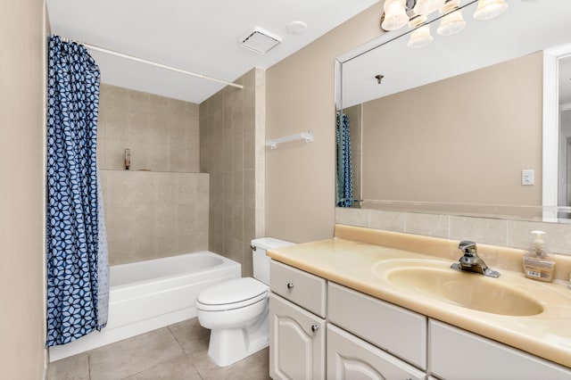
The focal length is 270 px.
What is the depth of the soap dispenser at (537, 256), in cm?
99.3
